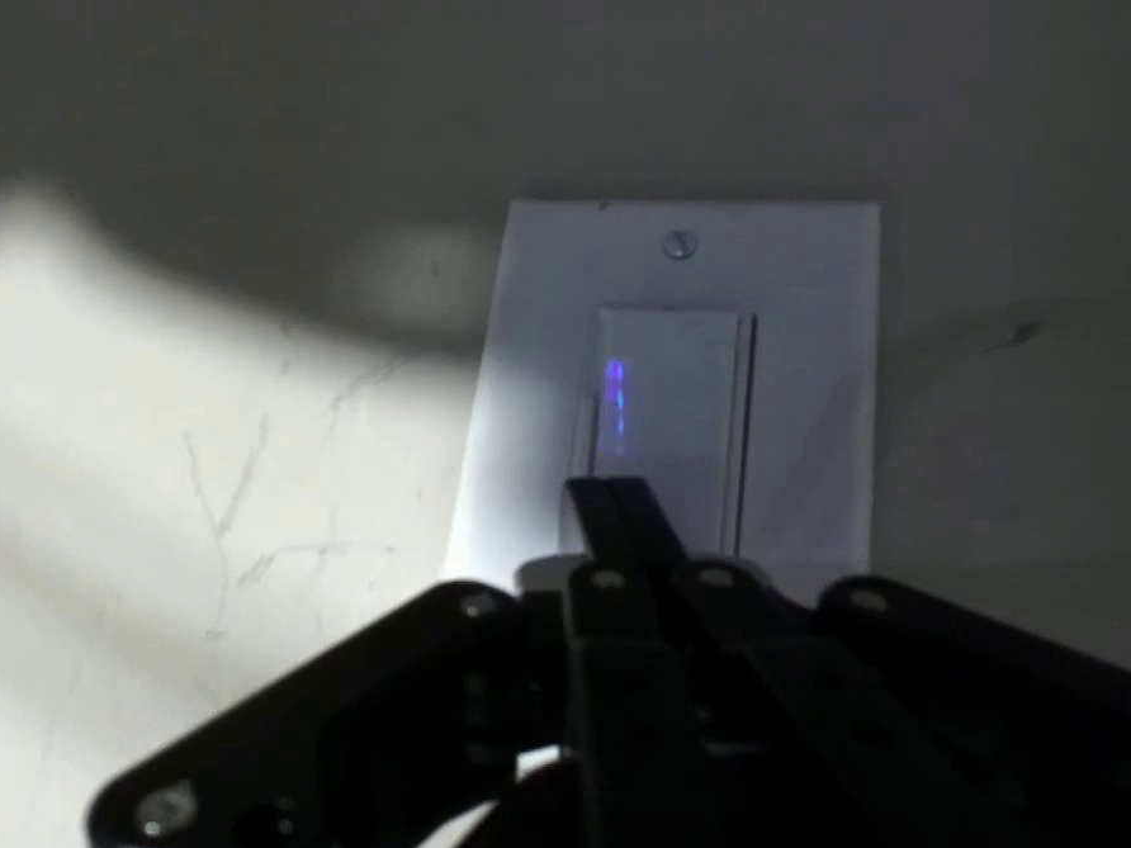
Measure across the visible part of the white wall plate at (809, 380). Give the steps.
Physical size ≈ 8.1 cm
Edges: (477, 387), (875, 404)
Apparent size = sqrt((875 - 477)^2 + (404 - 387)^2) = 398 px
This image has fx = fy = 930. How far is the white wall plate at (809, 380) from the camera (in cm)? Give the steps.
Distance from the camera = focal length * physical size / apparent size = 930 * 8.1 / 398 = 18.9 cm
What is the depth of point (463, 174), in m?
0.226
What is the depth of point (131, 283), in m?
0.239
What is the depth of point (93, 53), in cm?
27.1
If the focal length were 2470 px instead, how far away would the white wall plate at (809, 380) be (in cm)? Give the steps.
Distance from the camera = focal length * physical size / apparent size = 2470 * 8.1 / 398 = 50.3 cm
